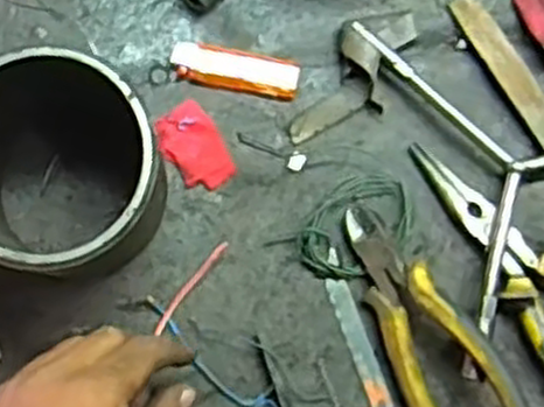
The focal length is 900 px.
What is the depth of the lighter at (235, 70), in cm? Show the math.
Edge pixels: (169, 57), (298, 83)
Physical size ~ 8.3 cm
Apparent size = sqrt((298 - 169)**2 + (83 - 57)**2) = 132 px
Distance from the camera = focal length * physical size / apparent size = 900 * 8.3 / 132 = 56.6 cm
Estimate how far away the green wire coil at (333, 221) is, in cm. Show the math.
Edge pixels: (299, 233), (411, 233)
Physical size ~ 6.8 cm
Apparent size = 411 - 299 = 112 px
Distance from the camera = focal length * physical size / apparent size = 900 * 6.8 / 112 = 54.6 cm
